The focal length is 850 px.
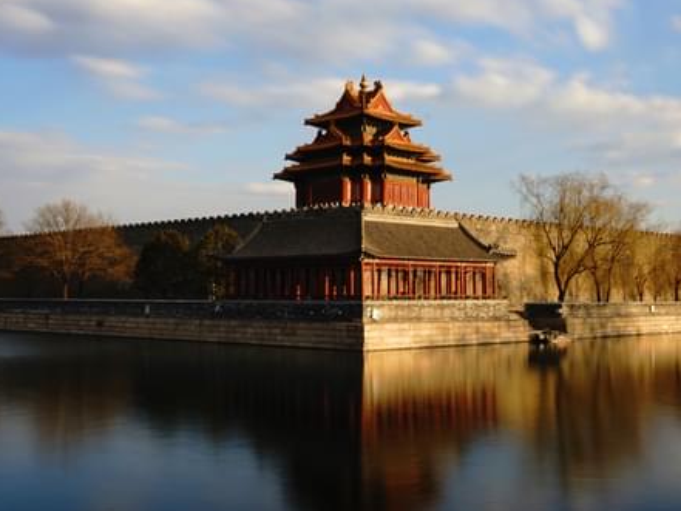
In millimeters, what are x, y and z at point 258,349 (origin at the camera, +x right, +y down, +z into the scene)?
(-3783, 4369, 39509)

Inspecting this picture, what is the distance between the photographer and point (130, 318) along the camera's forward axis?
4859 centimetres

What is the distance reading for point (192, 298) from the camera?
54368 mm

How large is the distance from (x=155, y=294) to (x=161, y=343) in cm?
1380

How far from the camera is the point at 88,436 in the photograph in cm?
1961

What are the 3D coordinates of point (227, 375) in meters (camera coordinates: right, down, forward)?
(-3.92, 4.20, 29.76)

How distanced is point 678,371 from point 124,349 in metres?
25.0

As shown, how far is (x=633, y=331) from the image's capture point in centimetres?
5073

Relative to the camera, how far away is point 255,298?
49097mm

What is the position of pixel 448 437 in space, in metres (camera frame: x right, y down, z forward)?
(2.42, 4.07, 18.90)

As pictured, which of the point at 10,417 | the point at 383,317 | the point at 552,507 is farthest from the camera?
the point at 383,317

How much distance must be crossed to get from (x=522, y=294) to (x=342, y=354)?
93.8 feet

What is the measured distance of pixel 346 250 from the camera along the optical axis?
44.0 meters

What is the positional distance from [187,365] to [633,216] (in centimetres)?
3846

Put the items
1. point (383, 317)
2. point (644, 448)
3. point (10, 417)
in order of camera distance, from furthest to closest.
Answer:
1. point (383, 317)
2. point (10, 417)
3. point (644, 448)

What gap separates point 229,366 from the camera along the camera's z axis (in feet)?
107

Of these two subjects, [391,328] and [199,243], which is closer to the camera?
[391,328]

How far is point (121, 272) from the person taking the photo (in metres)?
63.9

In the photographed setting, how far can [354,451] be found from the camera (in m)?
17.5

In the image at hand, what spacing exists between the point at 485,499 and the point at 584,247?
5265cm

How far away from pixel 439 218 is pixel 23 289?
40591 millimetres

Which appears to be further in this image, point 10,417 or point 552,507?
point 10,417
